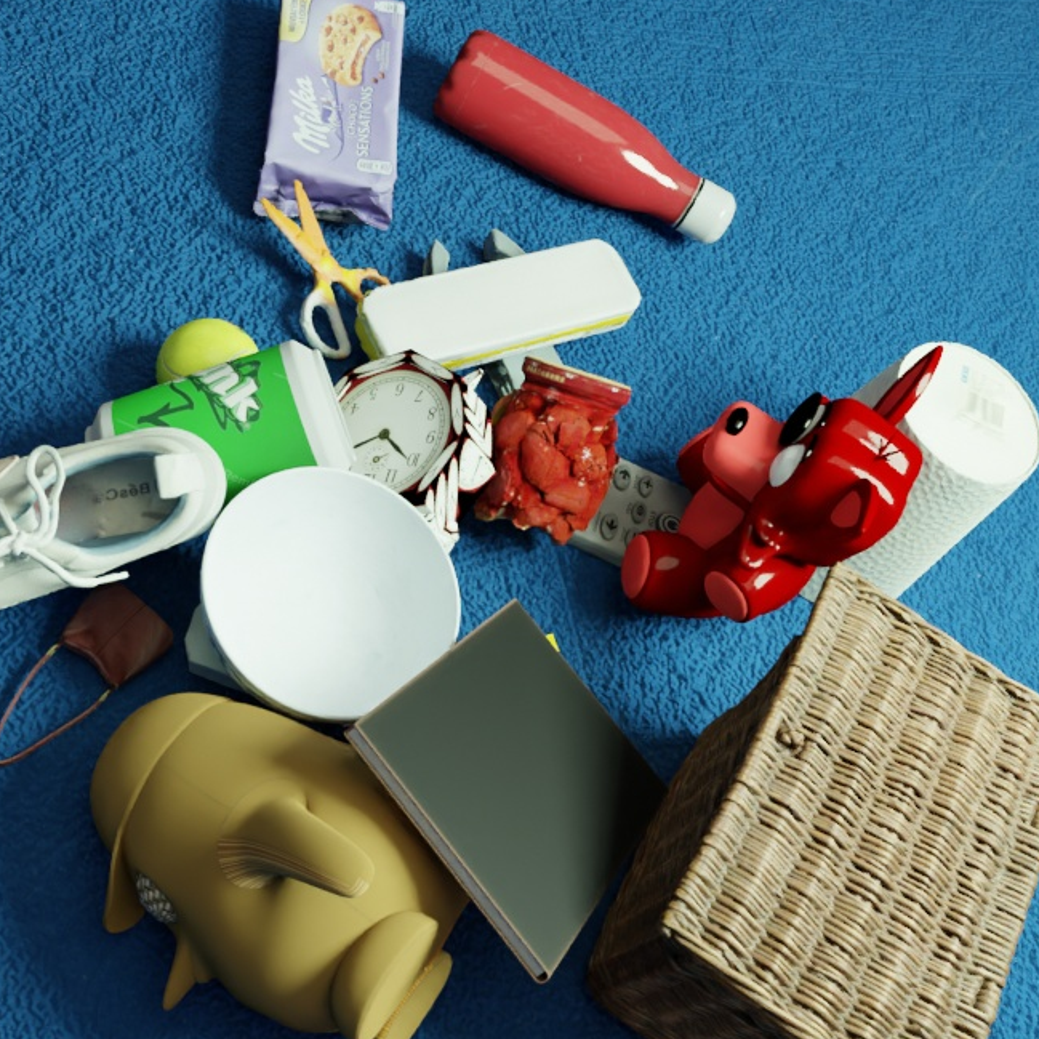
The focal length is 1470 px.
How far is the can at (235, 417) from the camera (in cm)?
84.5
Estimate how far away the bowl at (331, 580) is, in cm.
81.0
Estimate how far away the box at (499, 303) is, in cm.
99.3
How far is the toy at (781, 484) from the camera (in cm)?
89.0
